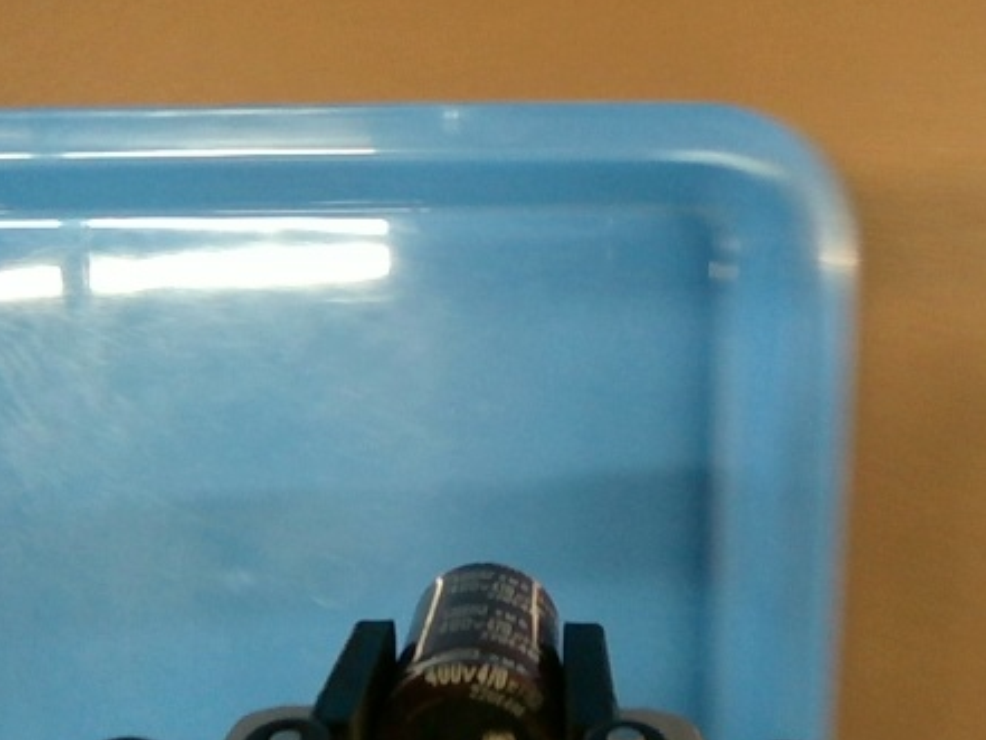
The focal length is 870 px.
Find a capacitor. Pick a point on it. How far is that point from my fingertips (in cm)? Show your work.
Where the fingertips would meet: pixel (475, 704), depth ~ 16.4 cm
Capacitor: pixel (470, 729), depth ~ 12.9 cm
Ahead = object depth - fingertip depth = 12.9 - 16.4 = -3.5 cm
Right of the fingertips ~ 0.1 cm
Down from the fingertips ~ -1.0 cm
Distance = sqrt(ahead**2 + right**2 + down**2) = sqrt((-3.5)**2 + 0.1**2 + (-1.0)**2) = 3.6 cm
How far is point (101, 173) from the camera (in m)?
0.21
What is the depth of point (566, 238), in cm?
24.1
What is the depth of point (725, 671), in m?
0.26
